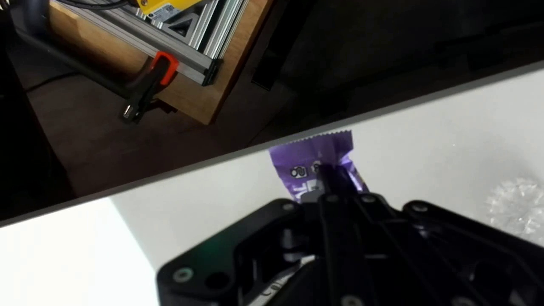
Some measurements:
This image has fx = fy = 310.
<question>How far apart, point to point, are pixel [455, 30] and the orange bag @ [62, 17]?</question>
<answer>no orange bag visible</answer>
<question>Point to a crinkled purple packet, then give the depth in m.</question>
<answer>[308, 157], 0.167 metres</answer>
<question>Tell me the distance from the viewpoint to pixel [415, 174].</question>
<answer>0.301 metres</answer>
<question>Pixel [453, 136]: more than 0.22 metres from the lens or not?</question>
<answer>yes</answer>
